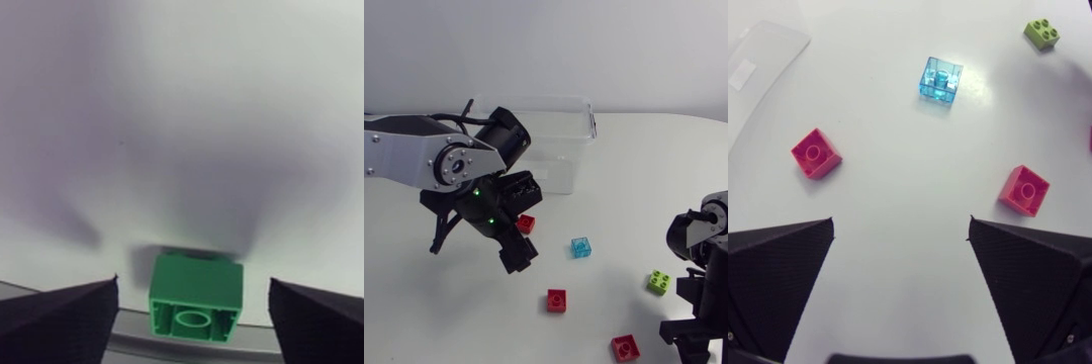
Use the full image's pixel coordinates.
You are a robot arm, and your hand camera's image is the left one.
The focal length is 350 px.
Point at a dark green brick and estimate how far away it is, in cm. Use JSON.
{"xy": [192, 295], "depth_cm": 11.7}
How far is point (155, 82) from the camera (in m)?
0.08
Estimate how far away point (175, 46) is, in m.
0.08
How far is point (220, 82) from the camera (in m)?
0.08
